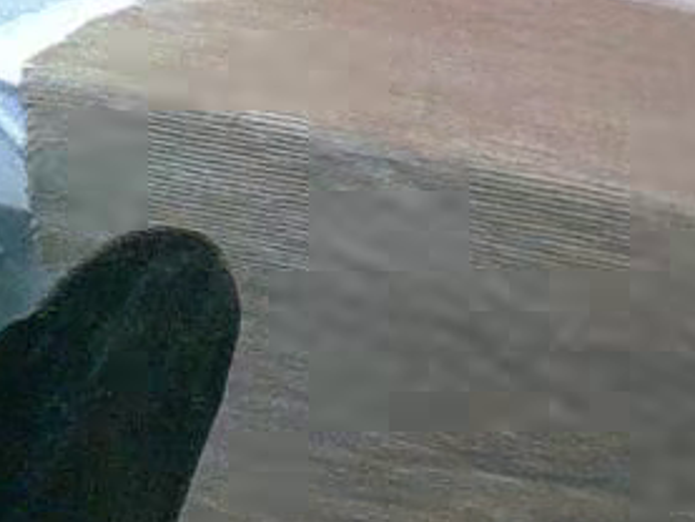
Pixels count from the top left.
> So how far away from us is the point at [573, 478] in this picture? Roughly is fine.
Approximately 9 in.
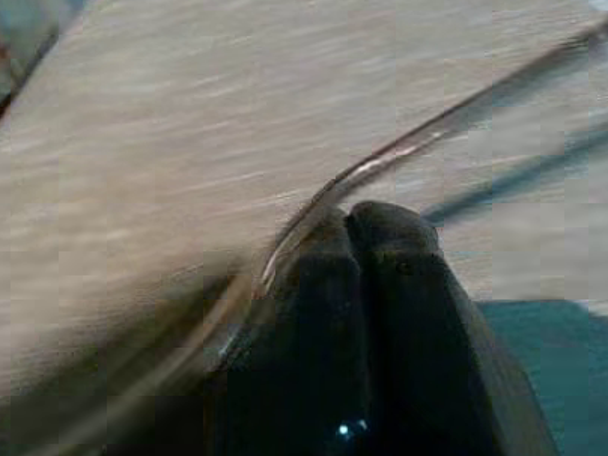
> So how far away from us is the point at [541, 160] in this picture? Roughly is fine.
Approximately 5 in.
